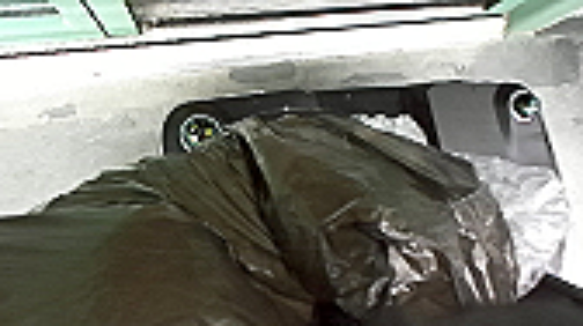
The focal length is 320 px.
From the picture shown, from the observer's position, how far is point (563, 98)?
2.508 ft

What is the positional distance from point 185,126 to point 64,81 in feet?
1.473

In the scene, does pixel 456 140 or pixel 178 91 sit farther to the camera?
pixel 178 91

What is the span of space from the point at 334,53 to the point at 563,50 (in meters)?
0.596

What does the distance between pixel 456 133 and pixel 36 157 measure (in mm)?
841

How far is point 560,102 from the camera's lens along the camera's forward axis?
753 mm

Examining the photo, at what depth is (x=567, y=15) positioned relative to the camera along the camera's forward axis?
0.828m

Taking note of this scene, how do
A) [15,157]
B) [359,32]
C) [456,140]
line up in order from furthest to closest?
[359,32]
[15,157]
[456,140]

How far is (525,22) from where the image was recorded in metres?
0.869

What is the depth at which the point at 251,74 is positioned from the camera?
76.7cm

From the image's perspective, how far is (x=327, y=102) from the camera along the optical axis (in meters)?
0.545

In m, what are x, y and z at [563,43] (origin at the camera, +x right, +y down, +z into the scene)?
(0.712, -0.314, 0.821)

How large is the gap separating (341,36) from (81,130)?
650mm

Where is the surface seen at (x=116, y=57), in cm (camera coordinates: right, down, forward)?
(-39.1, -23.7, 70.1)

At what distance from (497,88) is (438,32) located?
371 millimetres

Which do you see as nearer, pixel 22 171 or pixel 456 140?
pixel 456 140

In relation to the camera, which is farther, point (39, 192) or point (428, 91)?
point (39, 192)

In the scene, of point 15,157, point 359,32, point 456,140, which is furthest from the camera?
point 359,32

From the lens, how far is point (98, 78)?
71.3cm

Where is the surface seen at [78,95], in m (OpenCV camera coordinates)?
(-0.477, -0.152, 0.703)

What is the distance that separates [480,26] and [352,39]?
1.284 ft

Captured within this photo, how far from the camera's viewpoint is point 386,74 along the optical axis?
755mm

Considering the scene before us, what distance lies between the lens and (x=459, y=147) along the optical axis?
523 mm
